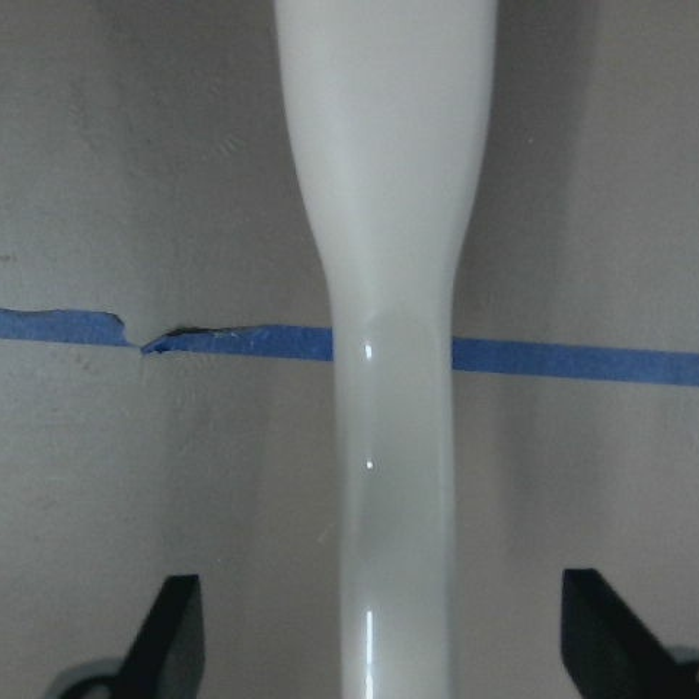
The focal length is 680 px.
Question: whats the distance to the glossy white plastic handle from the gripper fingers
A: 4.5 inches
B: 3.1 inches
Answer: A

